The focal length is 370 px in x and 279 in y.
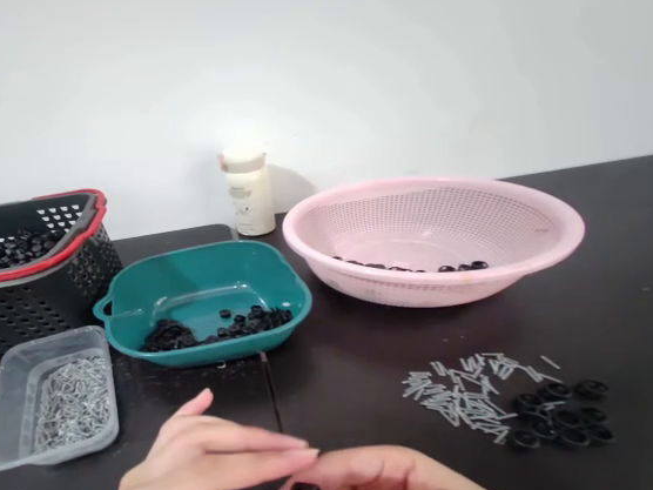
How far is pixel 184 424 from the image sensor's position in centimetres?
15.7

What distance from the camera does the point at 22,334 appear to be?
0.351 meters

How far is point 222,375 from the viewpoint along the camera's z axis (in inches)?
14.83

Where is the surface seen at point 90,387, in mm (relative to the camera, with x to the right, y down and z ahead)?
(-240, 199, 326)

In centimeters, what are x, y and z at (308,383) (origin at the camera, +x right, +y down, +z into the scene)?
(-1.9, 23.4, 47.7)

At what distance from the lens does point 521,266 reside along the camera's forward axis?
15.54 inches

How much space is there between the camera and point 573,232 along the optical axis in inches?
17.94

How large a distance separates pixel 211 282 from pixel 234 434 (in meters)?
0.336

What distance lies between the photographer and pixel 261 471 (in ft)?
0.445

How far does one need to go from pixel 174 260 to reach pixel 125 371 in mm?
195

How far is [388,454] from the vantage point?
0.614 feet

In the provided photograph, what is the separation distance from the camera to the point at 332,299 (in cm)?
50.3

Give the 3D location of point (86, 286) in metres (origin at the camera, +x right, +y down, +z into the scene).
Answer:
(-0.270, 0.060, 0.372)

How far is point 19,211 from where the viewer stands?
452 mm
